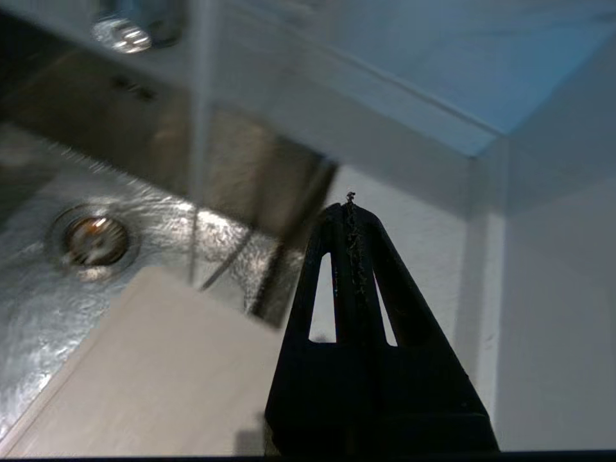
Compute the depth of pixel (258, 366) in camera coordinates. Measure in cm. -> Maybe 32.0 centimetres.
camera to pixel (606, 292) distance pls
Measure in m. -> It's about 0.256 metres away.
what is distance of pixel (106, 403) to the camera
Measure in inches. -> Its depth is about 11.1 inches.
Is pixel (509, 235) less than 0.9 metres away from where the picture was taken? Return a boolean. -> true
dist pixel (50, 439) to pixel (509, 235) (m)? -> The distance is about 0.397 metres.
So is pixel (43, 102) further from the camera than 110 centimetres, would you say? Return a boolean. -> false
